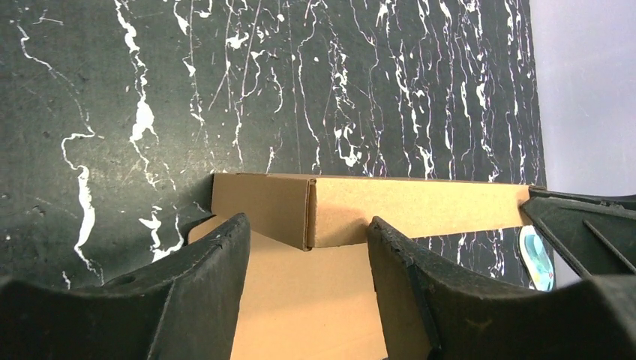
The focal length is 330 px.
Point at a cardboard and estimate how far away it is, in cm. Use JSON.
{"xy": [310, 210], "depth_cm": 13.9}
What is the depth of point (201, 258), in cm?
9.2
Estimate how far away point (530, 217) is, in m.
0.22
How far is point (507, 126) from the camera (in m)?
0.55
